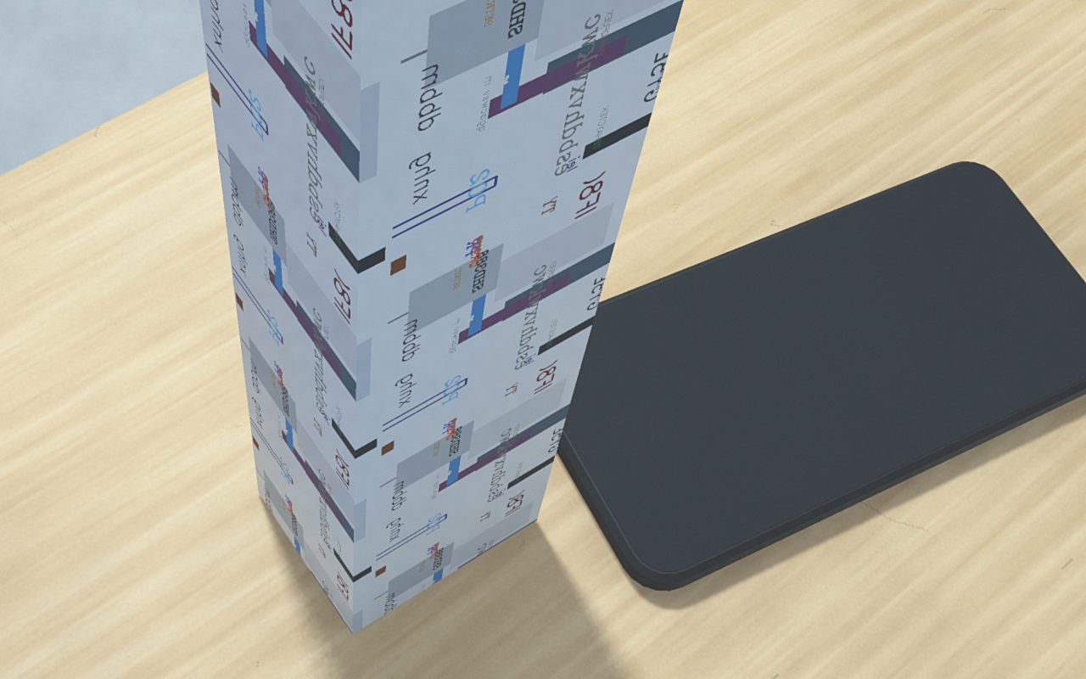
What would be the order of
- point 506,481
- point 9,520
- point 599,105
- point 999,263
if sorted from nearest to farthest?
point 599,105, point 506,481, point 9,520, point 999,263

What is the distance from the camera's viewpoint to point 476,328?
22.8cm

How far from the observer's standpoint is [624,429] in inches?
13.25

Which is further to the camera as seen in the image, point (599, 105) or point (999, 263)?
point (999, 263)

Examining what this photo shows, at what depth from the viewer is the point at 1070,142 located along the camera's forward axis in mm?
410

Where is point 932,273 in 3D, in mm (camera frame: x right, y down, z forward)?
(100, -17, 370)

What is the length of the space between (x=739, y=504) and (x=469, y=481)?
7.7 centimetres

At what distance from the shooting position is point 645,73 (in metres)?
0.197

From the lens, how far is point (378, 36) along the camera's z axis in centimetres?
15.4

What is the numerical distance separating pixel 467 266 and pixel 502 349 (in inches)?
1.34

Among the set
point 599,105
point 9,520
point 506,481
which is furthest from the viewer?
point 9,520

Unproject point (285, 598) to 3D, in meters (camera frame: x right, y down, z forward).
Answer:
(-0.056, 0.056, 0.315)

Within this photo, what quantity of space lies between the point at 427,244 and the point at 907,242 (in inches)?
8.28

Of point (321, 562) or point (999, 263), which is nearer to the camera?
point (321, 562)

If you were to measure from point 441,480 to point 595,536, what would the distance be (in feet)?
0.228

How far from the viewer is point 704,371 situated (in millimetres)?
347

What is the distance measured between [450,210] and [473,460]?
90mm

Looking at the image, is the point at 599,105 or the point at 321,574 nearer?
the point at 599,105

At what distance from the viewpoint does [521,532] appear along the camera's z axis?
12.96 inches

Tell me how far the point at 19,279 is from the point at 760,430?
0.594 ft

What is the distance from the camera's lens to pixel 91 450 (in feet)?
1.073

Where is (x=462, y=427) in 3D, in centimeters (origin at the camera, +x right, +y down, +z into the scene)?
(-1.4, 1.6, 25.7)

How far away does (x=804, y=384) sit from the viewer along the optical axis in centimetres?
34.9
